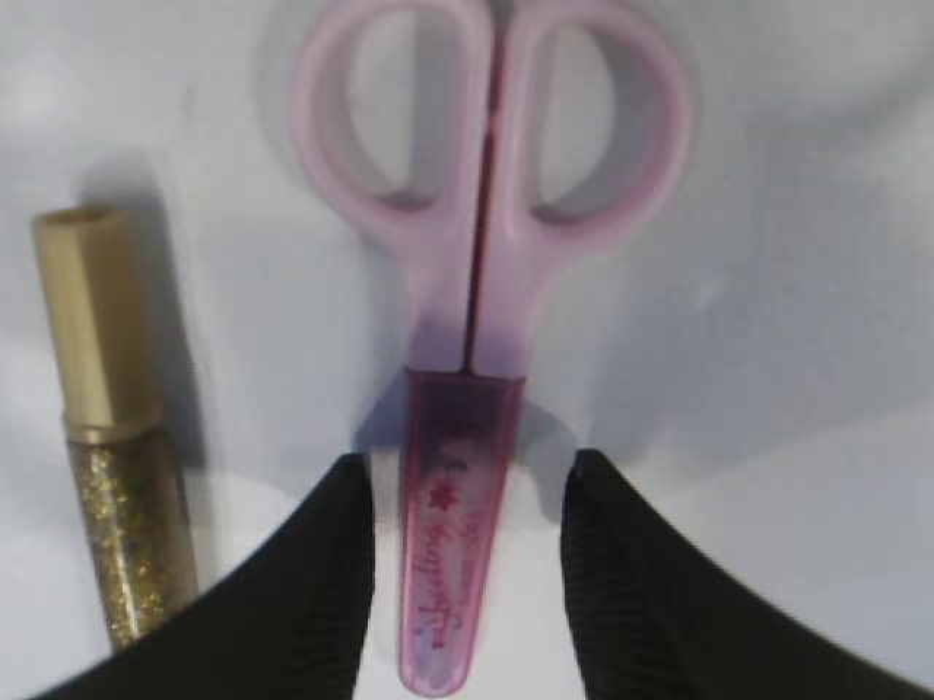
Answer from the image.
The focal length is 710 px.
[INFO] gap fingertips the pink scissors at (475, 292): 3.2 cm
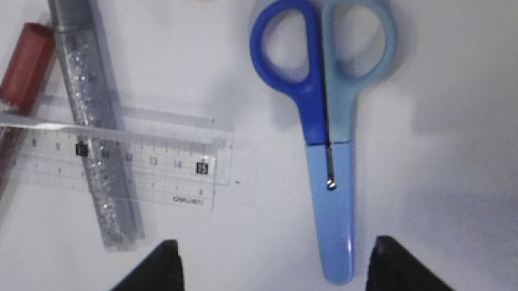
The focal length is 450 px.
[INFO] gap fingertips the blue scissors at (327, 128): 7.1 cm
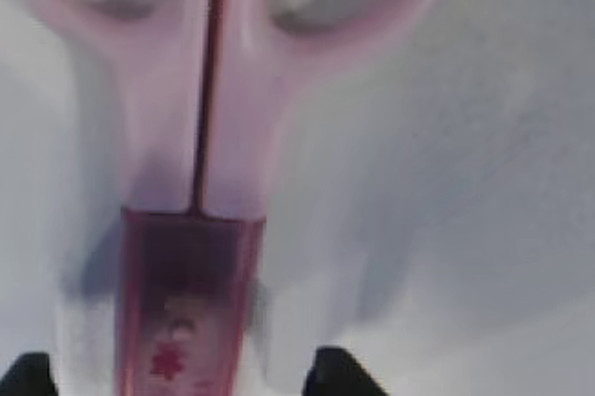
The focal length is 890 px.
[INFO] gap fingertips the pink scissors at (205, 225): 2.2 cm
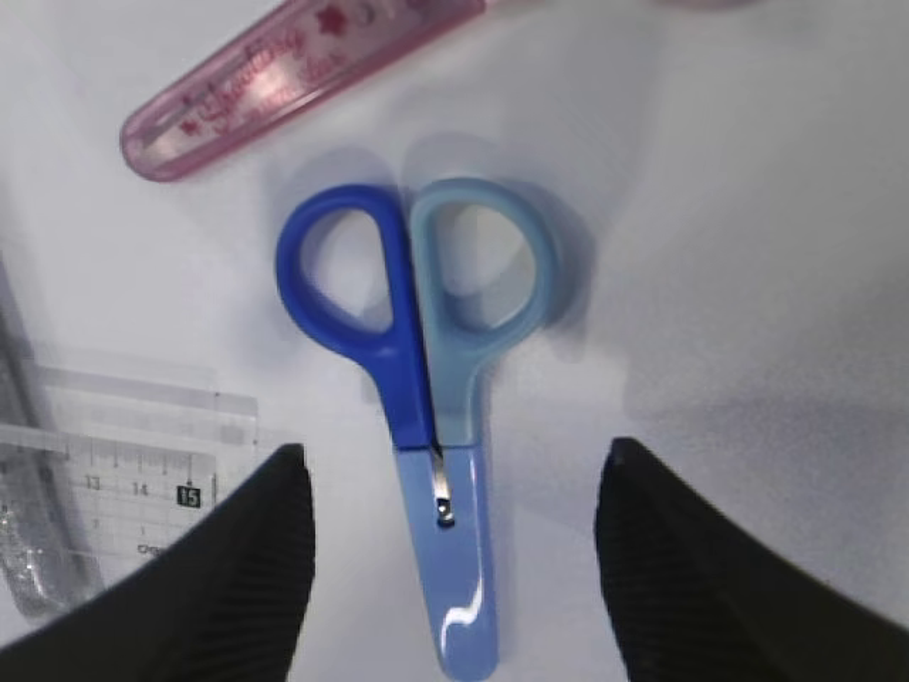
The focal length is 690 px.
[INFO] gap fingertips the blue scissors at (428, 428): 2.2 cm
